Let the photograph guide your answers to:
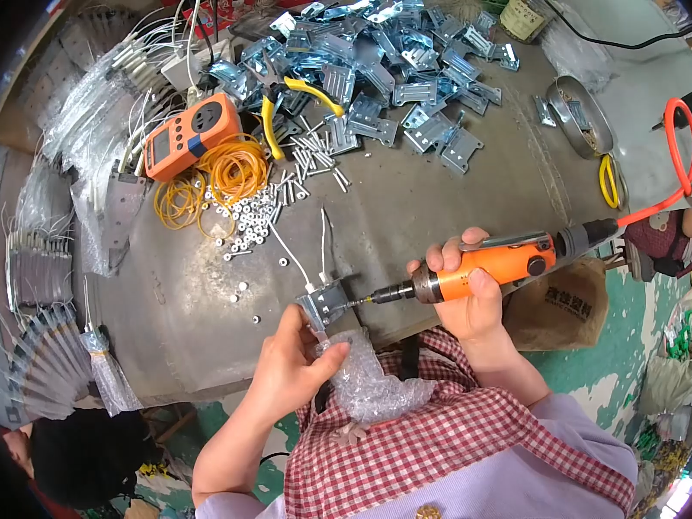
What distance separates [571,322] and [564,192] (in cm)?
80.5

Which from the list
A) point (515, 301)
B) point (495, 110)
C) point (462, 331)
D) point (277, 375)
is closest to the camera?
point (277, 375)

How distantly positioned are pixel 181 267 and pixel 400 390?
0.993 feet

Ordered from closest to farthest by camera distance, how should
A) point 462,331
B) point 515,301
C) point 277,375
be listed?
point 277,375, point 462,331, point 515,301

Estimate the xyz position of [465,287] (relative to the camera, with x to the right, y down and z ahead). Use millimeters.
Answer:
(105, 24, 217)

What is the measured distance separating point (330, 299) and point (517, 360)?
241 mm

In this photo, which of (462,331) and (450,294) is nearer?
(450,294)

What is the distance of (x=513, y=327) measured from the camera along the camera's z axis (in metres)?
0.920

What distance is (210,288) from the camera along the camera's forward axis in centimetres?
29.9

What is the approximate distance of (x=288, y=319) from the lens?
9.49 inches

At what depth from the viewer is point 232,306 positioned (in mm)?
296

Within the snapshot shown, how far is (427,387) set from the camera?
0.258m

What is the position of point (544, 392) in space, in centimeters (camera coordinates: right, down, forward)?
(27.6, 19.0, 26.0)

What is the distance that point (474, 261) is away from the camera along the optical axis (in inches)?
8.42

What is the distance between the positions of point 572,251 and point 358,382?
0.237m

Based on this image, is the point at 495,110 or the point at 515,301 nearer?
the point at 495,110

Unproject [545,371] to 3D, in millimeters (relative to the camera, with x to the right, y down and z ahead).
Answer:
(1039, 598, 1009)

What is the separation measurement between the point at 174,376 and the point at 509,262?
433 mm

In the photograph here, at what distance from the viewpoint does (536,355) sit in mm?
1013

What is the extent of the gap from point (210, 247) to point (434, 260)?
262mm

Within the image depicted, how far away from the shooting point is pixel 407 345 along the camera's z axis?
348 millimetres

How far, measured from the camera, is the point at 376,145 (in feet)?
0.991
